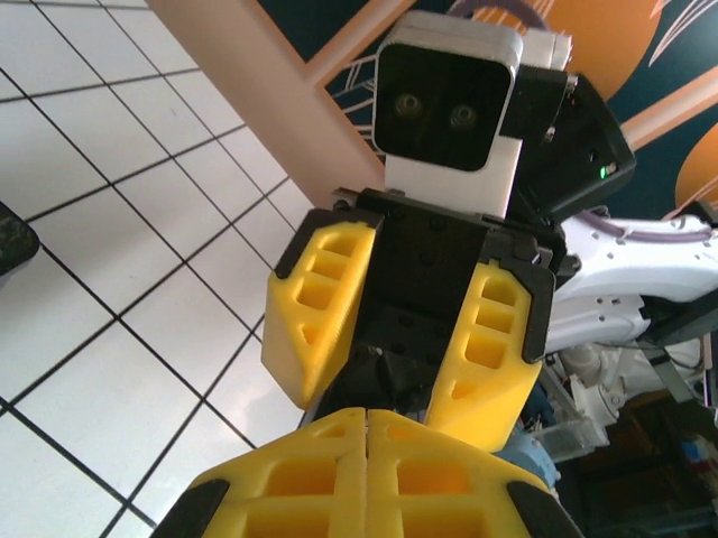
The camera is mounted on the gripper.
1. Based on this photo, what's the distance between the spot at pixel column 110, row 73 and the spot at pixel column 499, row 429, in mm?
Approx. 559 mm.
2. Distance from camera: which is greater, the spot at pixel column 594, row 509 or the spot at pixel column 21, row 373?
The spot at pixel column 594, row 509.
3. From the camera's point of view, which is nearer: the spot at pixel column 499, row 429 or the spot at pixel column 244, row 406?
The spot at pixel column 499, row 429.
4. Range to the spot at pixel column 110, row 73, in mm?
Approx. 497 mm.
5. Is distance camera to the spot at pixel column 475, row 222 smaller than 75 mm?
Nope.
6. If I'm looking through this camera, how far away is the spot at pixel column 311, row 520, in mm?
Approx. 58 mm.
